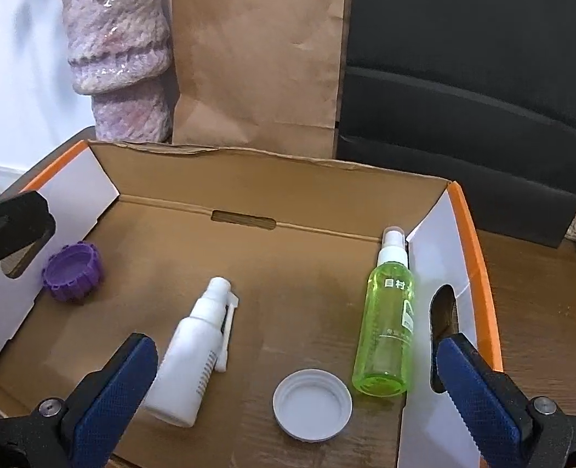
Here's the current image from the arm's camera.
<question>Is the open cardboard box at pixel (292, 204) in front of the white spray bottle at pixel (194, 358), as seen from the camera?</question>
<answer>No</answer>
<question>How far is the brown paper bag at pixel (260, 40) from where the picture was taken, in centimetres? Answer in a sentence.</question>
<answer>The estimated depth of the brown paper bag at pixel (260, 40) from the camera is 29 centimeters.</answer>
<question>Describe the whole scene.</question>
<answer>An open cardboard box with white inner sides and orange edges sits on a brown wooden surface, with a white bottle, a green bottle, a round white lid and a purple cap-like object inside. Behind it are a brown paper item, a pale pinkish, rough stone-like object and a dark background. Dark blue and black gripper fingers reach in from the bottom corners.</answer>
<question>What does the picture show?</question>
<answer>An open cardboard box holding a white bottle, a green bottle and two round lid-like objects, seen between a gripper's fingers.</answer>
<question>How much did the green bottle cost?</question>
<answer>Can't tell from the photo.</answer>
